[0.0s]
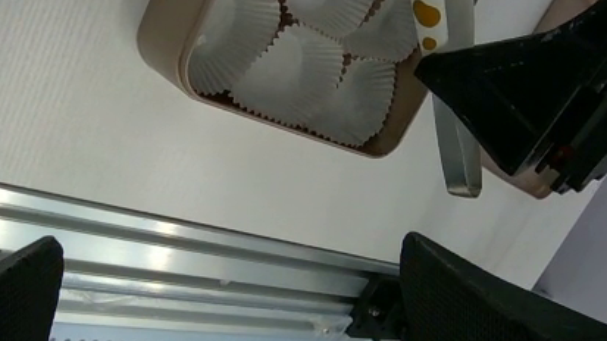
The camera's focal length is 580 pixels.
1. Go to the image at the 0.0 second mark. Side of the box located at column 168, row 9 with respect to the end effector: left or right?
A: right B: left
B
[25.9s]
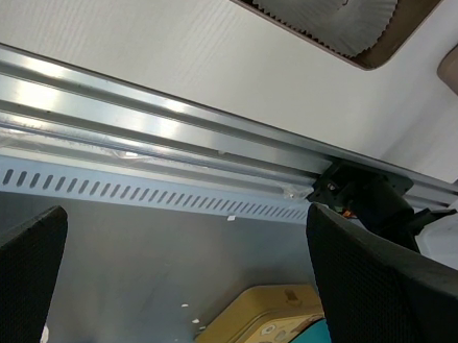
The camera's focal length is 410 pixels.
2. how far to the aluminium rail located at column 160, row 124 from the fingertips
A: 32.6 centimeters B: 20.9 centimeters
B
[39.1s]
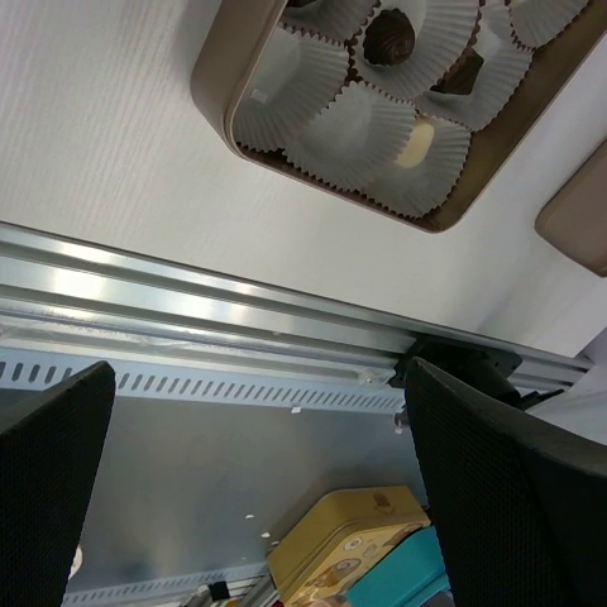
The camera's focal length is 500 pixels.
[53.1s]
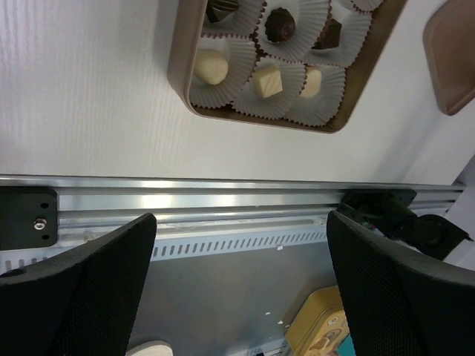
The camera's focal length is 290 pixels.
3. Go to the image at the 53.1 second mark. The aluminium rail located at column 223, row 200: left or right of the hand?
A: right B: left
B
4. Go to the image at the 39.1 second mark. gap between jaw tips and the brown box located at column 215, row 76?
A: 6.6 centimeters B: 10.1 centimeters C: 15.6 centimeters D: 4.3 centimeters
C
